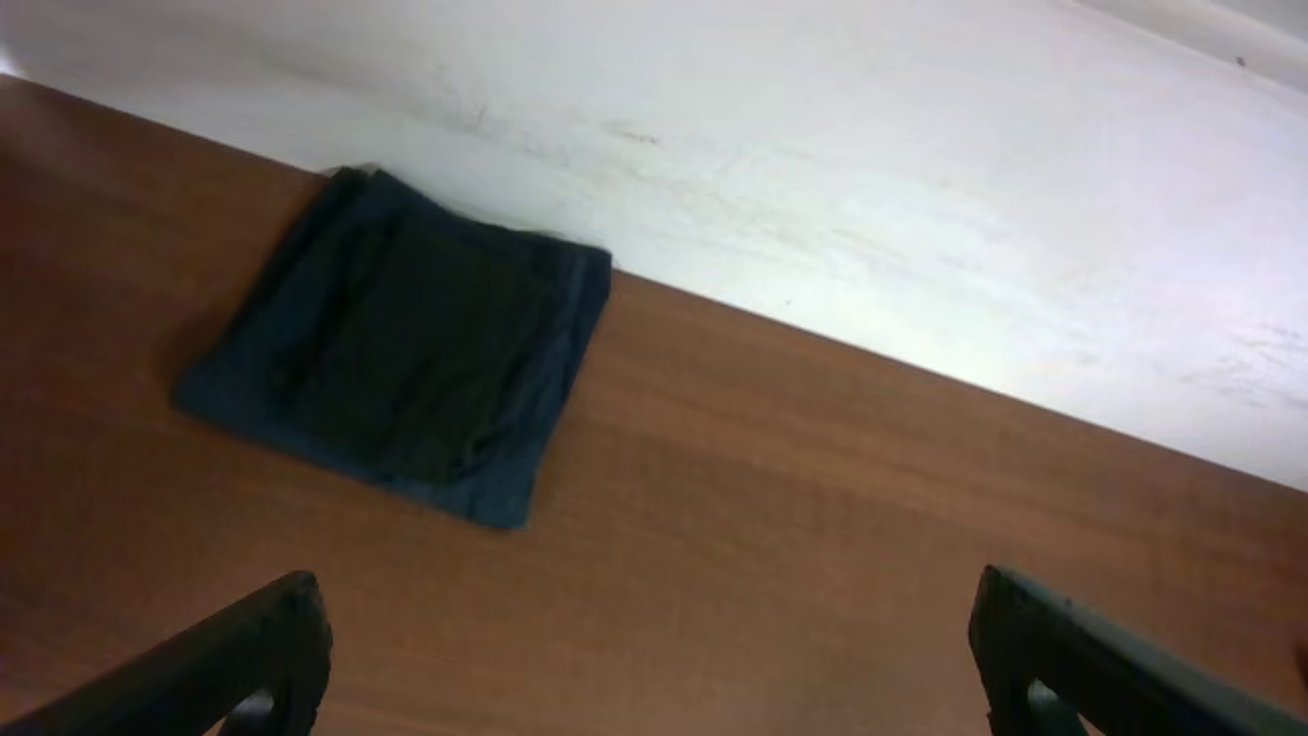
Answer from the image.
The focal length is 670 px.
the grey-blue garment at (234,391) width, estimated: 25.8 cm
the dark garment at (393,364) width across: 25.6 cm
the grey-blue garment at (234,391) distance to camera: 46.3 cm
